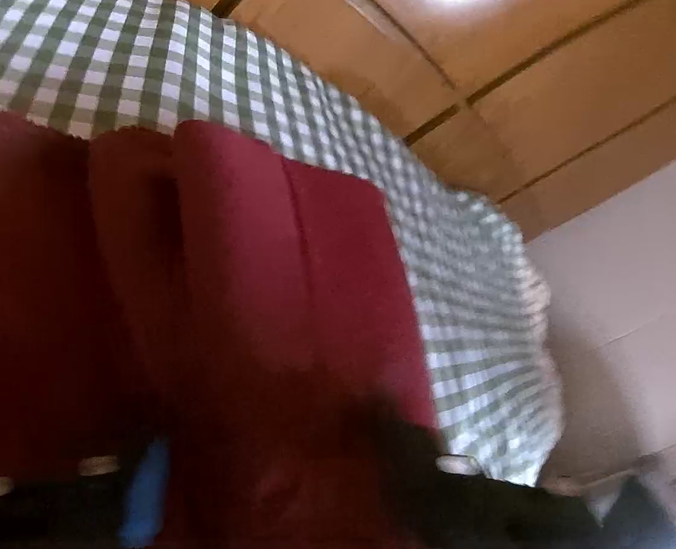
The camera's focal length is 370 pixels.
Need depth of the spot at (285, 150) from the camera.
31.3 cm.
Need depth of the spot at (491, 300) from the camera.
64.2 cm.
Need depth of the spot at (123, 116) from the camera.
19.9 cm.
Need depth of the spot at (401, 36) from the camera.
42.7 cm.
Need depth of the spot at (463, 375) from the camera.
44.9 cm.
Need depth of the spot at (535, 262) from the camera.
118.5 cm.
